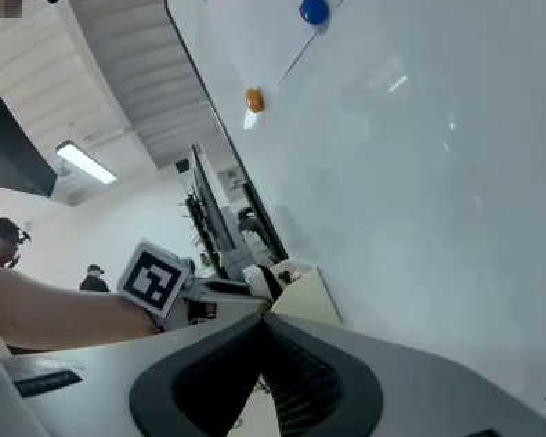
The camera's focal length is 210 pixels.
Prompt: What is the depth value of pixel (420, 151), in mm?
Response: 102 millimeters.

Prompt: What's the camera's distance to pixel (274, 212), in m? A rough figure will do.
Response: 0.37 meters.

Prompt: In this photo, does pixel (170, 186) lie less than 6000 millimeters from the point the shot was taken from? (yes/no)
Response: Yes.

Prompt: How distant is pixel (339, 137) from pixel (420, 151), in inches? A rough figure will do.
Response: 3 inches.

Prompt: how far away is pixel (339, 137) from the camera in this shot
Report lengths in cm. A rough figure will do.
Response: 15 centimeters.

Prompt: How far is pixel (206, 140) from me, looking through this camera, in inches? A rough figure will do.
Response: 149 inches.

